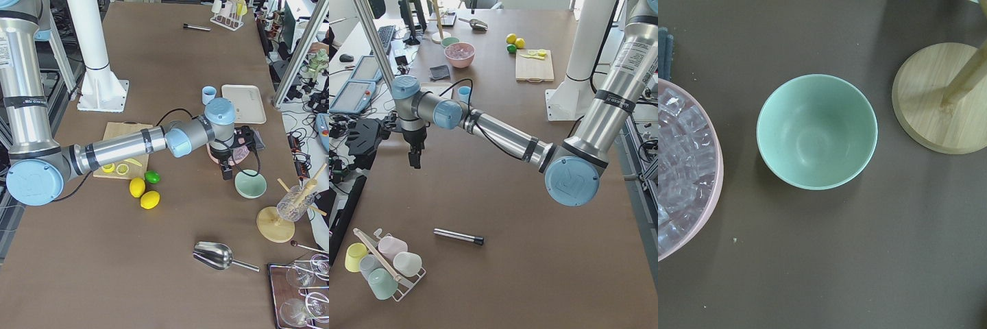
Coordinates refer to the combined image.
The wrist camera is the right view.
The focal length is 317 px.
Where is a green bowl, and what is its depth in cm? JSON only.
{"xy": [817, 129], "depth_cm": 39.7}
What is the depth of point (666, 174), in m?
0.354
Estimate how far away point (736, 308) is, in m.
0.368
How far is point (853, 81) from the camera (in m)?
0.424
